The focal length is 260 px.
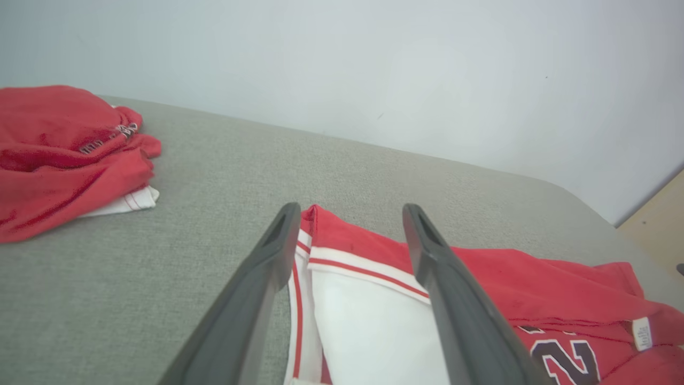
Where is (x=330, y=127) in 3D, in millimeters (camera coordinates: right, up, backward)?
(-27, 180, -601)

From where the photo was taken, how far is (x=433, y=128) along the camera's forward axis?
2.130 ft

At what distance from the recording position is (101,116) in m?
0.228

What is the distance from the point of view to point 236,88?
515 millimetres

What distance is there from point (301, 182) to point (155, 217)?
0.450ft

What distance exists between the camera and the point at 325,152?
0.367 meters

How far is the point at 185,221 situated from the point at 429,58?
22.26 inches

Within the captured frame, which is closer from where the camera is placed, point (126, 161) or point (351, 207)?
point (126, 161)

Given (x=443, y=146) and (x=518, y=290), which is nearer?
(x=518, y=290)

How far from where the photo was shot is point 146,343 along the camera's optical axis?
0.145 meters

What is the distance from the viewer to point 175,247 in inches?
7.42

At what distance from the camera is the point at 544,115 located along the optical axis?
2.233 ft

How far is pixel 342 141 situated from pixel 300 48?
22.3 cm

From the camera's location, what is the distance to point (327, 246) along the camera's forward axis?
0.214 m

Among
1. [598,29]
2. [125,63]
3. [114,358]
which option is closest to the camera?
[114,358]

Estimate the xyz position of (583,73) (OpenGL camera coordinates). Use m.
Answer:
(0.615, 0.334, -0.623)

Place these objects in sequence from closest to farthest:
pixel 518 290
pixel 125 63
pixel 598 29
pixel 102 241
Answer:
pixel 102 241 < pixel 518 290 < pixel 125 63 < pixel 598 29

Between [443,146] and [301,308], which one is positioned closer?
[301,308]

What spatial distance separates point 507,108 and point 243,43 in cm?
63.6

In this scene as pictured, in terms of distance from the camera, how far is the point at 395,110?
60.3cm

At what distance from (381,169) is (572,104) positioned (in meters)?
0.682

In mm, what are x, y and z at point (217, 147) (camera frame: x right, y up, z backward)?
(-146, 66, -298)

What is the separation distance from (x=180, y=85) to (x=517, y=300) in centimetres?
63.3
